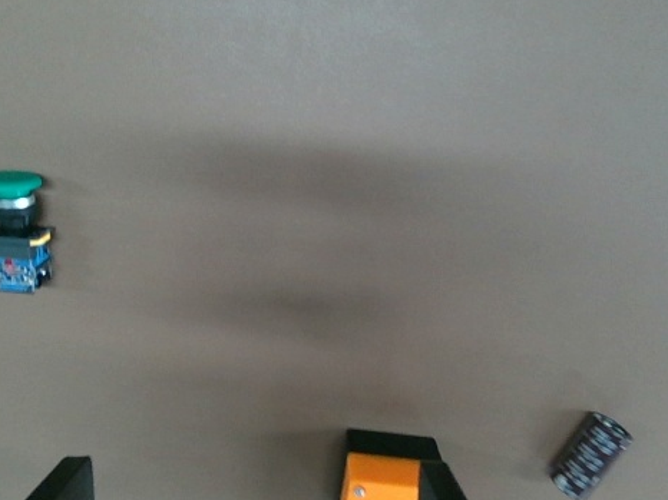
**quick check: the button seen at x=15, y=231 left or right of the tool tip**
left

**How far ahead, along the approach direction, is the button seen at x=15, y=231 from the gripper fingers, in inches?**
8.4 inches

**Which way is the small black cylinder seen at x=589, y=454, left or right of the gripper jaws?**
right

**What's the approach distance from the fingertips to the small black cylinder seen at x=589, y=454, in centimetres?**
23.1 centimetres

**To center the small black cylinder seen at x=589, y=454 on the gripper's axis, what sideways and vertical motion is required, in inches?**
9.0 inches right / 4.0 inches down

